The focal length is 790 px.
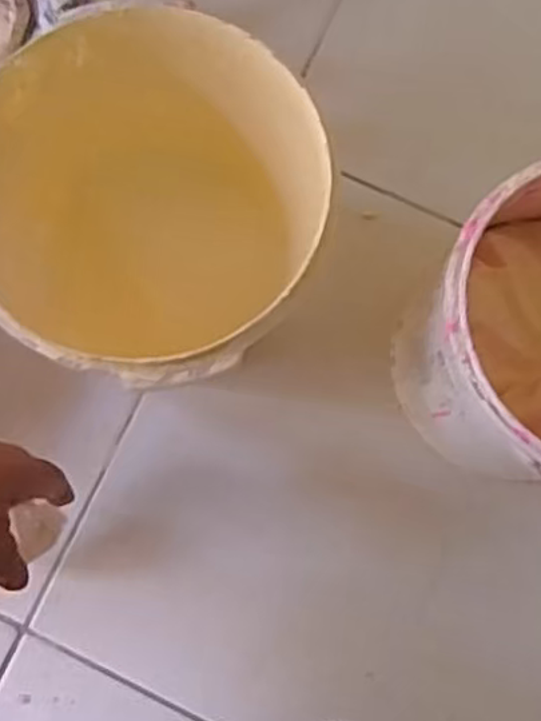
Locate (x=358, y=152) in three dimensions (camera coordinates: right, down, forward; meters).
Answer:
(0.081, -0.192, 0.710)

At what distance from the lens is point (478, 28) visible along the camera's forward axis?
2.296ft

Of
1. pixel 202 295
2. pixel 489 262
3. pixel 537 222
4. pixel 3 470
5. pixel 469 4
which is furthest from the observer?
pixel 469 4

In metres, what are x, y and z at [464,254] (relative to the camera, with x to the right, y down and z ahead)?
(0.107, -0.060, 0.435)

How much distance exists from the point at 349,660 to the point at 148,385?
0.276 metres

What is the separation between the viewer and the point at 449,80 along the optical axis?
2.321ft

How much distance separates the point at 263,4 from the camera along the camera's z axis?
2.097ft

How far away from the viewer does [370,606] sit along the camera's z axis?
583mm

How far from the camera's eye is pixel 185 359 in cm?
41.4

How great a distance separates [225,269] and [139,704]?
30.4 cm

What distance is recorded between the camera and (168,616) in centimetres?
57.9

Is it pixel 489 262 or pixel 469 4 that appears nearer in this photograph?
pixel 489 262

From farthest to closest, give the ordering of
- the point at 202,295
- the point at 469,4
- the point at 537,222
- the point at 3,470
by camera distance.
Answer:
1. the point at 469,4
2. the point at 202,295
3. the point at 537,222
4. the point at 3,470

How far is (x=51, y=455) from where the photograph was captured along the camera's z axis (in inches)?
23.63

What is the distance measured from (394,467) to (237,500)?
0.116 metres

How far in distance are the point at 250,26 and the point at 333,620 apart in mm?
463

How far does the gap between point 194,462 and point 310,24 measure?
1.211 feet

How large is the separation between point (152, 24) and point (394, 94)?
1.077ft

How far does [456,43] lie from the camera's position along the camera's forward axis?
2.306 ft

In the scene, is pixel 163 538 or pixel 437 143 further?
pixel 437 143

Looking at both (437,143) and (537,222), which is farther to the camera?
(437,143)

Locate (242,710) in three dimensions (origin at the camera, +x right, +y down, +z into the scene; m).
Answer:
(-0.019, 0.230, 0.568)

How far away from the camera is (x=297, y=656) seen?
57.5 cm
